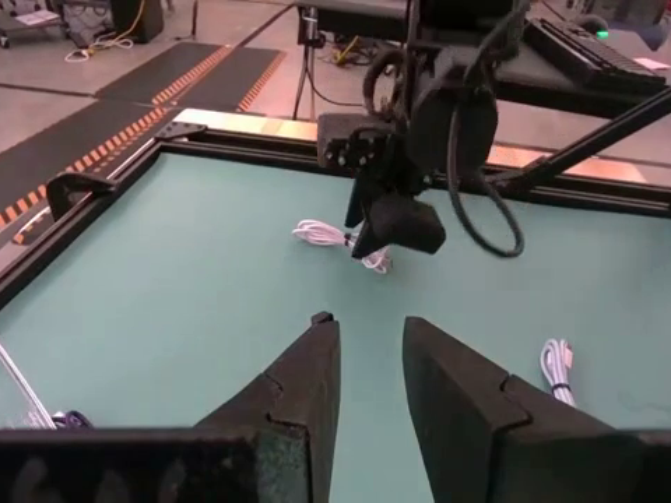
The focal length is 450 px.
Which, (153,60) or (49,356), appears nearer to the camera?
(49,356)

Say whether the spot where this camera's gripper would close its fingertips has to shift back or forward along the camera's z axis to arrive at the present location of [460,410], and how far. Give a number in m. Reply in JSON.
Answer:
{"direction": "back", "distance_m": 0.041}

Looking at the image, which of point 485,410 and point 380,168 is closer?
point 485,410

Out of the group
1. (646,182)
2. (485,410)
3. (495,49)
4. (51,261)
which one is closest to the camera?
(485,410)

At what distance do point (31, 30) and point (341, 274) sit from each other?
489.6cm

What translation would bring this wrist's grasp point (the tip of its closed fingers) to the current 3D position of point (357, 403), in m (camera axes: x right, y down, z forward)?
(0.008, 0.101, 0.251)

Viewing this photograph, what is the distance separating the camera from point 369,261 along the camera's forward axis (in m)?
0.482

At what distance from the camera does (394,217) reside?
13.87 inches

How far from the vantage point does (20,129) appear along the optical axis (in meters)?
2.648

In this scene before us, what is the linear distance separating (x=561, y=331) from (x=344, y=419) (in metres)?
0.232

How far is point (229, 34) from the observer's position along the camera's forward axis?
4372 millimetres

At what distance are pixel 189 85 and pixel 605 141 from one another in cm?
326.8

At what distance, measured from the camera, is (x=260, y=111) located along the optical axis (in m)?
3.007

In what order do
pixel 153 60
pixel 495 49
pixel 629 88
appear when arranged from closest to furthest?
pixel 495 49, pixel 629 88, pixel 153 60

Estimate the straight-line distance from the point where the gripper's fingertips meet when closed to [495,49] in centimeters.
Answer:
28.0

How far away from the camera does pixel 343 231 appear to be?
1.761 ft

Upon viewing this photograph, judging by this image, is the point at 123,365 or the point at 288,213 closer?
the point at 123,365

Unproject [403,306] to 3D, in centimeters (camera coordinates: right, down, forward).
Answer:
(6.7, 5.4, 44.7)

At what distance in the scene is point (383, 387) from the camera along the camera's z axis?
37.3 centimetres

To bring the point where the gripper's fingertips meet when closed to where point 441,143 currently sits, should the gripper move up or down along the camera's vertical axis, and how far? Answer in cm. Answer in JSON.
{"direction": "up", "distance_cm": 9.2}

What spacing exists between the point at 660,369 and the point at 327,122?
0.373 meters

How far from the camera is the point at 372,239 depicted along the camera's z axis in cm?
41.9

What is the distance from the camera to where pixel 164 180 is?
1.983ft

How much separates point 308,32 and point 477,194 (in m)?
0.658

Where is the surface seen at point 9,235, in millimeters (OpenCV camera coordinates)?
(-1382, -68, 1888)

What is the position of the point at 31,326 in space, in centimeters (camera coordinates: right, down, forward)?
(-27.3, 6.7, 39.9)

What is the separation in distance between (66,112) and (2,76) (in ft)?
3.008
